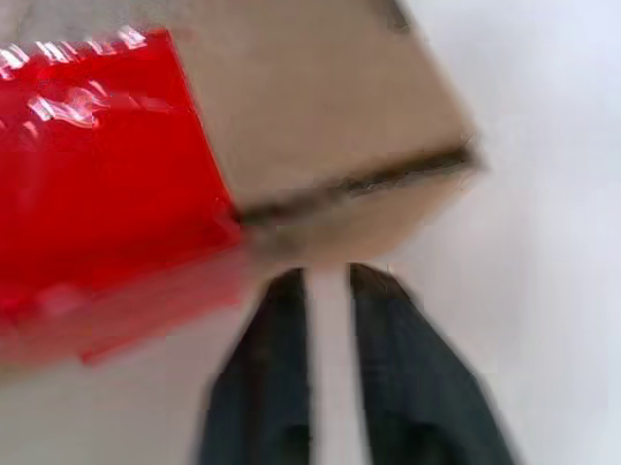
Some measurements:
Query: how far away is point 221,204 from the camera in this shot
[1] 4 cm [2] 6 cm [3] 9 cm [4] 3 cm
Result: [3] 9 cm
Query: how far away is point 231,168 from the camera in this shot
[1] 5 cm [2] 9 cm
Result: [2] 9 cm
Query: how far away is point 395,312 from the camera in this shot
[1] 8 cm [2] 2 cm [3] 4 cm
Result: [1] 8 cm
Query: how far away is point 482,389 from the camera in this shot
[1] 7 cm [2] 13 cm [3] 23 cm [4] 44 cm
Result: [1] 7 cm
